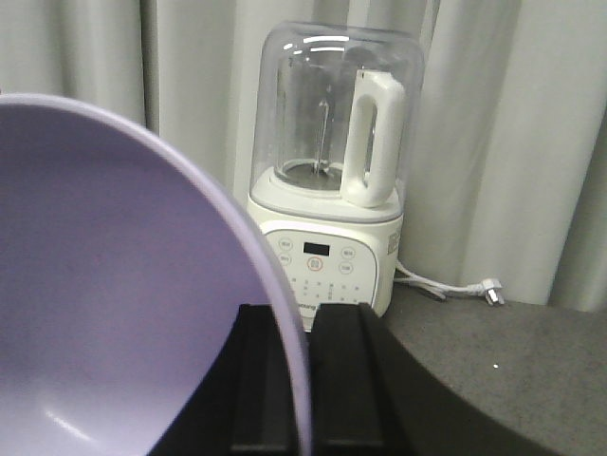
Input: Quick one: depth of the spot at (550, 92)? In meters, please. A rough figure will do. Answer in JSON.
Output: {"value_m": 0.64}
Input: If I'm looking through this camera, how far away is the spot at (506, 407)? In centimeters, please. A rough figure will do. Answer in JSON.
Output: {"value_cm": 52}
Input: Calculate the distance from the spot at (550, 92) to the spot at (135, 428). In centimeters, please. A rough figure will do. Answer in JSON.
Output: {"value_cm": 66}
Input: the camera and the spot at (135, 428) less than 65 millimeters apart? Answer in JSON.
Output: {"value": false}
